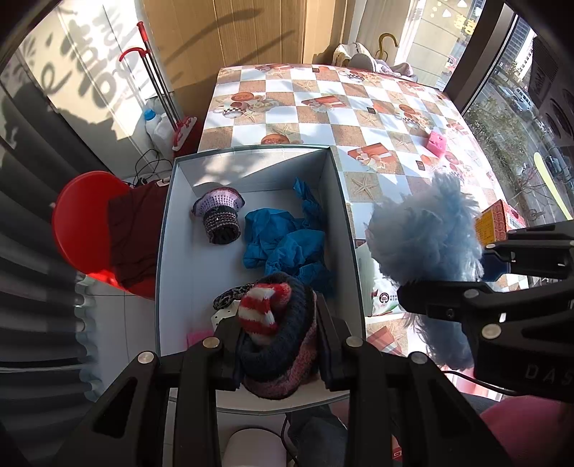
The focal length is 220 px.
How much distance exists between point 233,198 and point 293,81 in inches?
15.46

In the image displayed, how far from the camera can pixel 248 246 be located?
28.9cm

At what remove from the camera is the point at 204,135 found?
383mm

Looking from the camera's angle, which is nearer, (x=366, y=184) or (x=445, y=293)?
(x=445, y=293)

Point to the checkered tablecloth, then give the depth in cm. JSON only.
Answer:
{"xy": [323, 108], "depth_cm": 41.3}

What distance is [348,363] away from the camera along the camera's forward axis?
0.232 feet

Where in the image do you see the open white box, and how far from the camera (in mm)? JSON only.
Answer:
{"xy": [169, 252], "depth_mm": 227}

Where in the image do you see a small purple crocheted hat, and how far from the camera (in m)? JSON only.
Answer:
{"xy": [219, 219], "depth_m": 0.269}

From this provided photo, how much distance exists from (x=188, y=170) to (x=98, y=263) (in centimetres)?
49.8

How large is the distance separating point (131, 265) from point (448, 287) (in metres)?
0.700

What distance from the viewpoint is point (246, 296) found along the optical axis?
0.276 feet

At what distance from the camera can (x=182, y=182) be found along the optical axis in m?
0.274

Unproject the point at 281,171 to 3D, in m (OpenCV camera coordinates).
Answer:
(0.000, -0.104, 0.300)

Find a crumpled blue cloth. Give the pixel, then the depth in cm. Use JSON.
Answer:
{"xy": [287, 244], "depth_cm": 25.3}

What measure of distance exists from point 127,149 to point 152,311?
78.1 centimetres

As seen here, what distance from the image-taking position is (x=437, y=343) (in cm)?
9.5

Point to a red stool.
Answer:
(83, 230)

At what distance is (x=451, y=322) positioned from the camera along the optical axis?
8.5 cm

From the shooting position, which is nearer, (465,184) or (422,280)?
(422,280)

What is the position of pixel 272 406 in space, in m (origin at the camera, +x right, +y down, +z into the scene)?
(-0.009, 0.153, 0.168)

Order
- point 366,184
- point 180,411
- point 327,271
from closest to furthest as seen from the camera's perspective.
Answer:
point 180,411
point 327,271
point 366,184

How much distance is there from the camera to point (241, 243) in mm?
311
